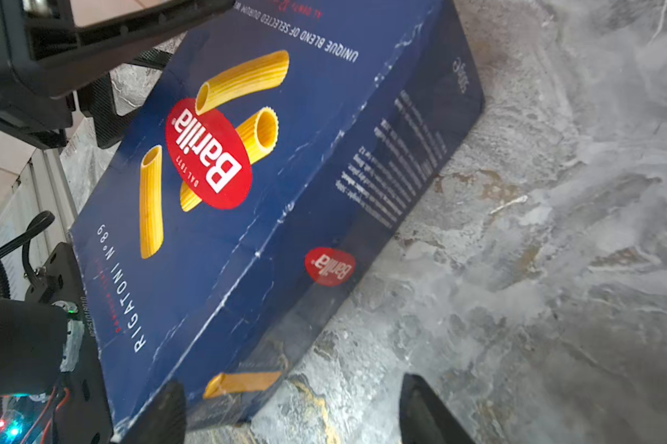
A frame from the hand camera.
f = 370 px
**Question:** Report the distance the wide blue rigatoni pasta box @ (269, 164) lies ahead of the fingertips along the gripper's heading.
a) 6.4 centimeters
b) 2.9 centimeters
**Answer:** a

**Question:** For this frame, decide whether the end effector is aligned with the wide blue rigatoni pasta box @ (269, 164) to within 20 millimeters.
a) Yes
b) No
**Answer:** b

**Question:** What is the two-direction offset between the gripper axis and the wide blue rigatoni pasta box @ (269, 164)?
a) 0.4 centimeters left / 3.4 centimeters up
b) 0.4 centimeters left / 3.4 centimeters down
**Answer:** a

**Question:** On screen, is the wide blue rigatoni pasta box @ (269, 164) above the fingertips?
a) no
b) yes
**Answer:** b

